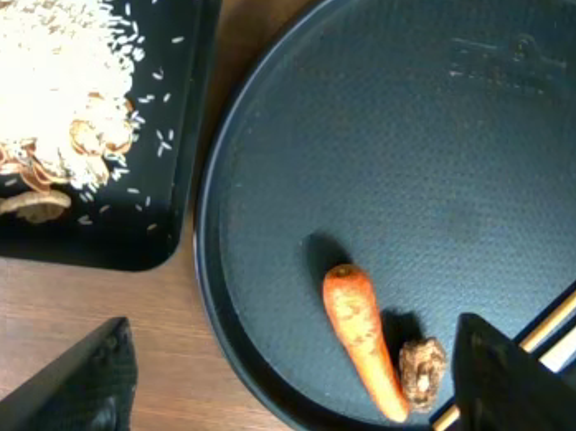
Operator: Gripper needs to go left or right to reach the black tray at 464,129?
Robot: right
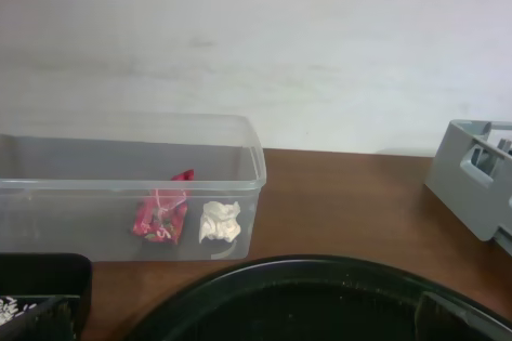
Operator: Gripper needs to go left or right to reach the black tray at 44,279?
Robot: left
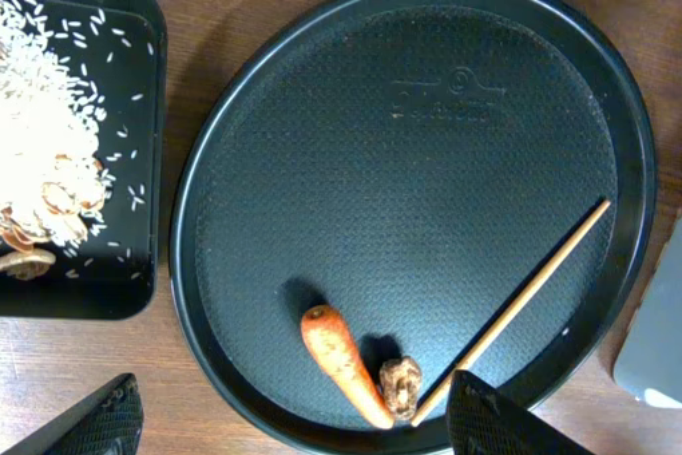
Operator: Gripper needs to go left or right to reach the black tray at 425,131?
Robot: right
